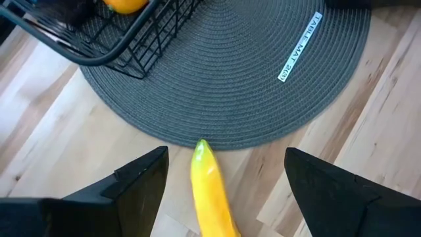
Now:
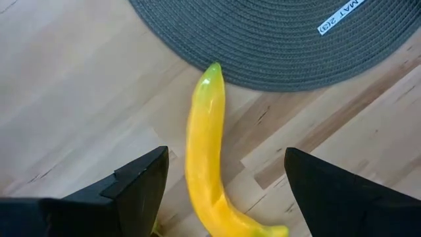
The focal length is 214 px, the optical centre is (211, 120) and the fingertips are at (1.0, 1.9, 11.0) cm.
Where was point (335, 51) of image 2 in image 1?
[301, 90]
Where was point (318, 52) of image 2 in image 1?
[287, 96]
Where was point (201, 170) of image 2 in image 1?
out of view
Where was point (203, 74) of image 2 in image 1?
[194, 151]
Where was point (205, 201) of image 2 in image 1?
out of view
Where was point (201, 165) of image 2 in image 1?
out of view
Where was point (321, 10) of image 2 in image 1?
[275, 63]
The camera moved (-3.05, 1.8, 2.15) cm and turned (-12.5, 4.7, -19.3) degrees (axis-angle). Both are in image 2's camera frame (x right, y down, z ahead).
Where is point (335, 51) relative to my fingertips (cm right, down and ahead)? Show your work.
Same point in image 1: (301, 90)
Lens distortion: small
Without the rotation = (301, 90) rotated by (12.5, -4.7, 19.3) degrees = (297, 72)
Parallax in x = 297 − 335 = -38 px
Pixels from centre = 297 − 211 = 86 px
Depth = (focal length × move right − pixels from centre × move ahead) ÷ parallax = (214 × (-3.05) − 86 × 2.15) ÷ (-38) = (-652.7 − 184.9) ÷ (-38) = -837.6 ÷ (-38) = 22.0 cm
Right of the camera = (x − centre x) × depth ÷ focal length = (335 − 211) × 22.0 ÷ 214 = 12.7 cm
Down from the camera = (y − centre y) × depth ÷ focal length = (51 − 120) × 22.0 ÷ 214 = -7.1 cm
From the fingertips = (right, down, depth) − fingertips = (12.7, -7.1, 22.0) − (1.0, 1.9, 11.0) = (11.7, -9.0, 11.0) cm
Would the fingertips close on that exact spot? no
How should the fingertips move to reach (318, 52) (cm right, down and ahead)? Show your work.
Same point in image 1: (287, 96)
Lens distortion: small
Without the rotation = (287, 96) rotated by (12.5, -4.7, 19.3) degrees = (282, 73)
Parallax in x = 282 − 318 = -36 px
Pixels from centre = 282 − 211 = 71 px
Depth = (focal length × move right − pixels from centre × move ahead) ÷ parallax = (214 × (-3.05) − 71 × 2.15) ÷ (-36) = (-652.7 − 152.65) ÷ (-36) = -805.35 ÷ (-36) = 22.4 cm
Right of the camera = (x − centre x) × depth ÷ focal length = (318 − 211) × 22.4 ÷ 214 = 11.2 cm
Down from the camera = (y − centre y) × depth ÷ focal length = (52 − 120) × 22.4 ÷ 214 = -7.1 cm
From the fingertips = (right, down, depth) − fingertips = (11.2, -7.1, 22.4) − (1.0, 1.9, 11.0) = (10.2, -9.0, 11.4) cm
Would the fingertips close on that exact spot? no
